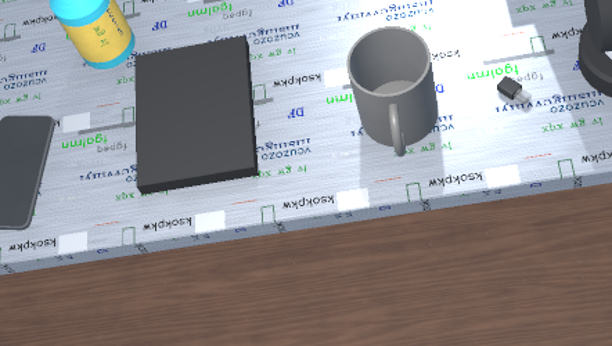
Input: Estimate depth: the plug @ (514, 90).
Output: 3.8 ft
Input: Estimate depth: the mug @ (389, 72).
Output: 3.9 ft
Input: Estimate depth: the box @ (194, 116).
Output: 4.0 ft
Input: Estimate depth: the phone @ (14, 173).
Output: 4.1 ft
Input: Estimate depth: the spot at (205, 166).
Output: 3.9 ft
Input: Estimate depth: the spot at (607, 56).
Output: 3.7 ft
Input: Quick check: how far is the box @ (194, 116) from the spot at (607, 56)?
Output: 1.5 ft
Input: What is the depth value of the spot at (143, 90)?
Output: 4.1 ft
